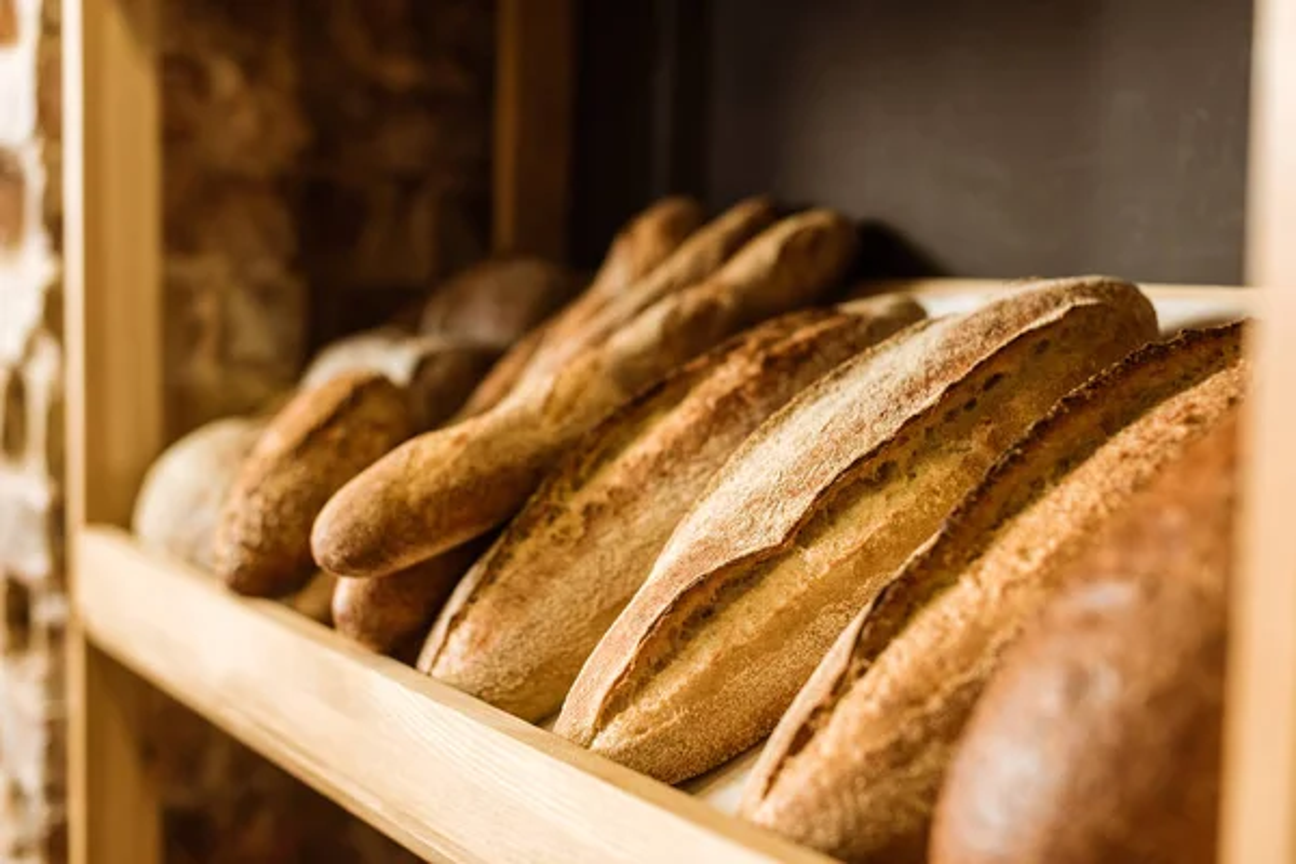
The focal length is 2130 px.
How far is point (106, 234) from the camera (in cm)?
196.2
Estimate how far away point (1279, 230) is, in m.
0.93
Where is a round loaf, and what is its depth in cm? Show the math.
Location: (193, 489)
Opposite edges: (156, 547), (236, 417)
Size in pixels = sqrt((236 - 156)^2 + (547 - 417)^2) = 153 px
True size: about 13.0 cm
Distance from the camera = focal length * true size / size in pixels = 2130 * 13.0 / 153 = 181.0 cm
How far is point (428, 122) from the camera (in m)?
2.20
